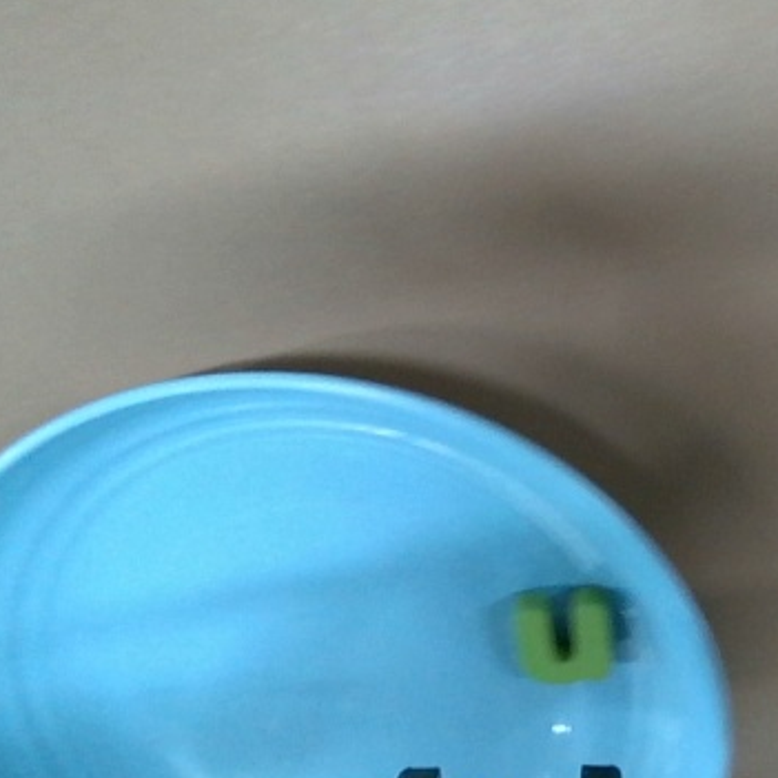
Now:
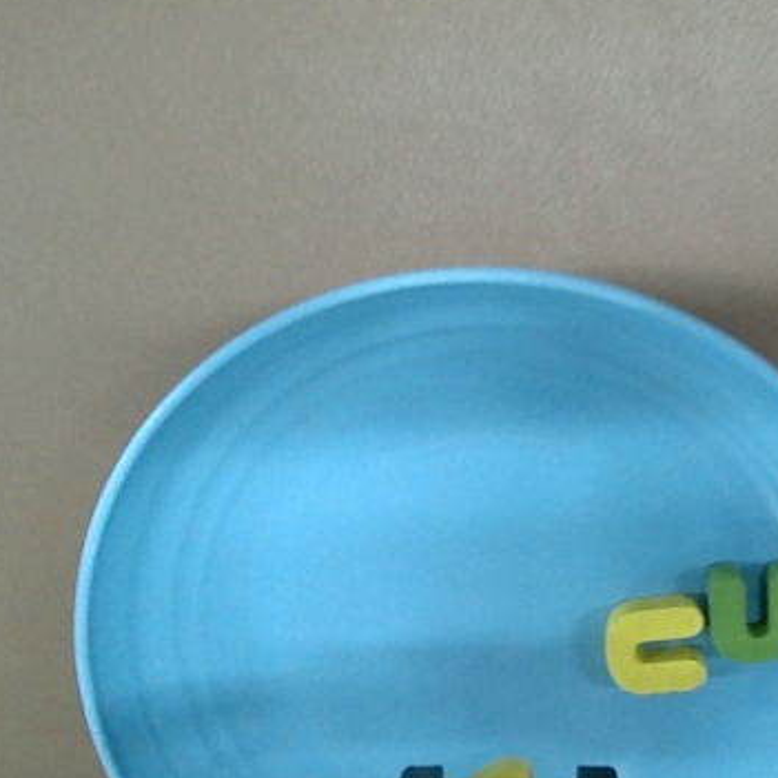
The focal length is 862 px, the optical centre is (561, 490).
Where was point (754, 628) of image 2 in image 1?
[561, 653]
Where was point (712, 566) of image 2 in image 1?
[516, 596]
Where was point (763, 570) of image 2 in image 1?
[564, 601]
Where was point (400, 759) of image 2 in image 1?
out of view
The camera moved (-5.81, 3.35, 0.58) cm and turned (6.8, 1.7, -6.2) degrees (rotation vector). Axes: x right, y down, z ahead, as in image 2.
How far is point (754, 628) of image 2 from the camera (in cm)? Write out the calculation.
In image 1: (561, 653)
Lens distortion: small
With the camera's turn undone = (561, 653) rotated by (-6.8, -1.7, 6.2) degrees = (511, 759)
Shift in x = 511 - 754 = -243 px
Pixels from centre = 511 - 561 = -50 px
Depth = (focal length · move right - pixels from centre · move ahead) / shift = (862 · (-5.81) - (-50) · 0.58) / (-243) = (-5008.22 - (-29)) / (-243) = -4979.22 / (-243) = 20.5 cm
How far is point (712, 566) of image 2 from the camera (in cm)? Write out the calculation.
In image 1: (516, 596)
Lens distortion: small
With the camera's turn undone = (516, 596) rotated by (-6.8, -1.7, 6.2) degrees = (472, 695)
Shift in x = 472 - 712 = -240 px
Pixels from centre = 472 - 561 = -89 px
Depth = (focal length · move right - pixels from centre · move ahead) / shift = (862 · (-5.81) - (-89) · 0.58) / (-240) = (-5008.22 - (-51.62)) / (-240) = -4956.6 / (-240) = 20.7 cm
